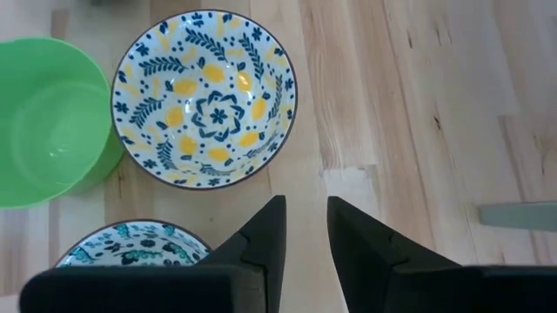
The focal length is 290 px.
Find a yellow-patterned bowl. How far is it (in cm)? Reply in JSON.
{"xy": [204, 98], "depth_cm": 23.1}
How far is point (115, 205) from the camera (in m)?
0.226
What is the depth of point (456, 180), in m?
0.233
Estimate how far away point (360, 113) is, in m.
0.241
